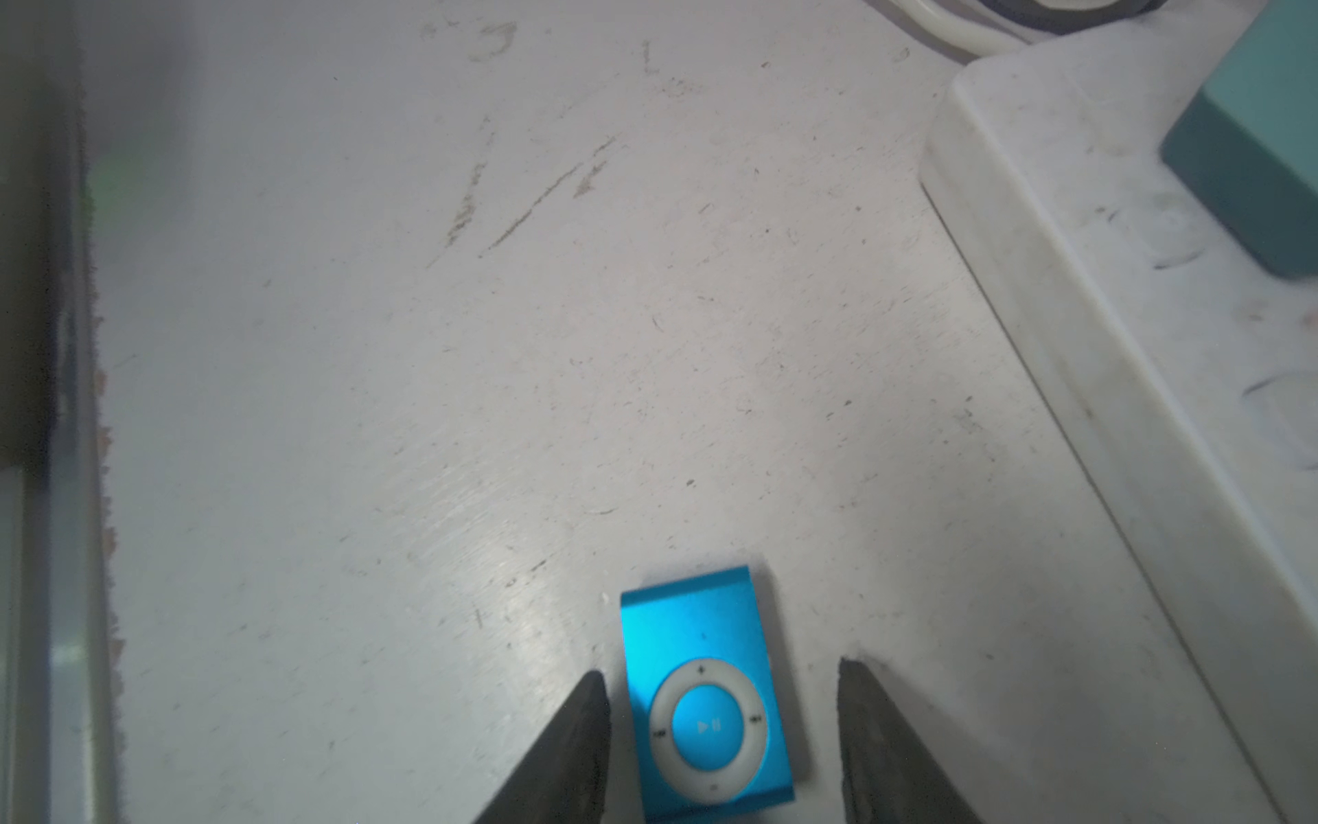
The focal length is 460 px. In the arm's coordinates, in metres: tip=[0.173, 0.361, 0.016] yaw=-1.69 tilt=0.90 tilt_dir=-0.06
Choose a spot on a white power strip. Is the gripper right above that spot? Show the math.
White power strip: pixel (1164, 341)
Where the gripper would land: (690, 690)
Error right in the image ≈ 0.093 m
Error up in the image ≈ 0.058 m
Image right, in the arm's axes = (cos(yaw), sin(yaw)) = (cos(-1.69), sin(-1.69)) = (-0.119, -0.993)
Image up, in the arm's axes = (-sin(yaw), cos(yaw)) = (0.993, -0.119)
Move = error right * image right + error up * image up = 0.093 * (-0.119, -0.993) + 0.058 * (0.993, -0.119) = (0.047, -0.099) m
New position = tip + move = (0.173, 0.361) + (0.047, -0.099) = (0.220, 0.262) m
Distance to move = sqrt(0.047^2 + (-0.099)^2) = 0.110 m
Lined up (within 0.02 m)? 0.110 >= 0.02, so no
